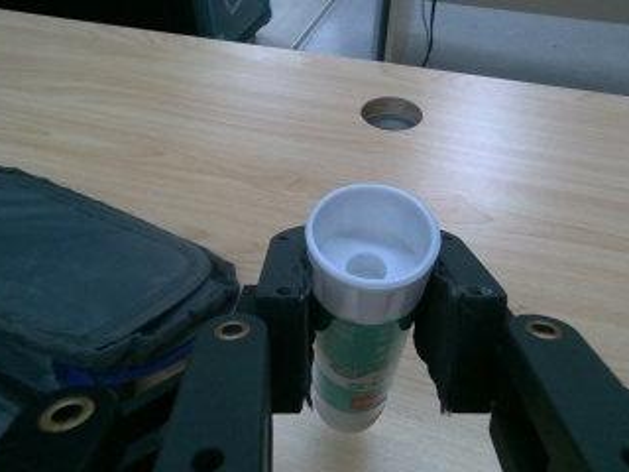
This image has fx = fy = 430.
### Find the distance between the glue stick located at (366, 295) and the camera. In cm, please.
8.1 cm

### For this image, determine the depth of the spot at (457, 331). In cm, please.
7.5 cm

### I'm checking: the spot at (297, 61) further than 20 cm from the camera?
yes

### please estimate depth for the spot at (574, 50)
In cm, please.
152.7 cm

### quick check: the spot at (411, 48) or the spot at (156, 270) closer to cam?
the spot at (156, 270)

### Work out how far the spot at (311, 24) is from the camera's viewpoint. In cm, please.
188.3 cm

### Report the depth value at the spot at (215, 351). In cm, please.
6.5 cm

